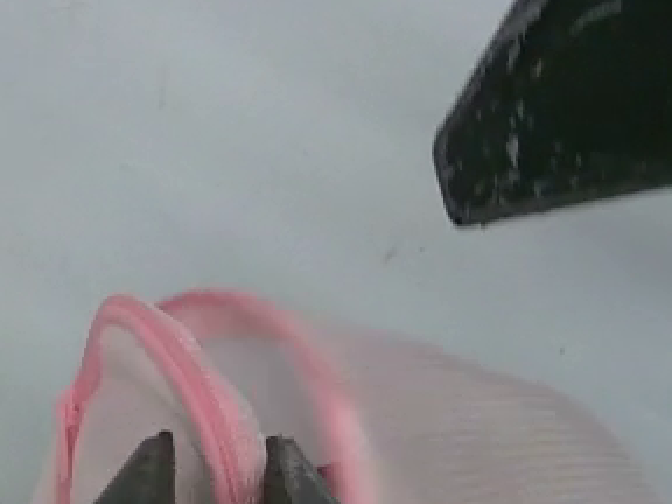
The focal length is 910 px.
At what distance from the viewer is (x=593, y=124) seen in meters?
0.116

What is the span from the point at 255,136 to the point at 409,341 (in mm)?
126

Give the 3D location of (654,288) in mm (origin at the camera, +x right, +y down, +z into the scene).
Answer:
(130, 16, 394)

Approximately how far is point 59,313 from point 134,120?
10.7cm

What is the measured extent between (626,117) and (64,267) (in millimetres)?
320

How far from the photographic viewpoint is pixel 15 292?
386mm

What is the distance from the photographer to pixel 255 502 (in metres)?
0.129

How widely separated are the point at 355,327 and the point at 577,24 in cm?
27.2

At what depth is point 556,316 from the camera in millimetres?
386

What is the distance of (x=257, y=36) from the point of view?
1.524 feet

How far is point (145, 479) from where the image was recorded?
0.384 feet

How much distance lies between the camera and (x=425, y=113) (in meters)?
0.440

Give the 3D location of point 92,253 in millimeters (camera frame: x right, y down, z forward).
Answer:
(-108, 0, 398)

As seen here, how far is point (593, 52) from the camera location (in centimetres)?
11.4

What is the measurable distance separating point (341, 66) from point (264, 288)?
0.126 metres

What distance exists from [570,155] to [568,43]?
0.044 ft

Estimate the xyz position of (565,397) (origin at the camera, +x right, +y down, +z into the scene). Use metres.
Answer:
(0.089, 0.058, 0.366)

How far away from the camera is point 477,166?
125 mm
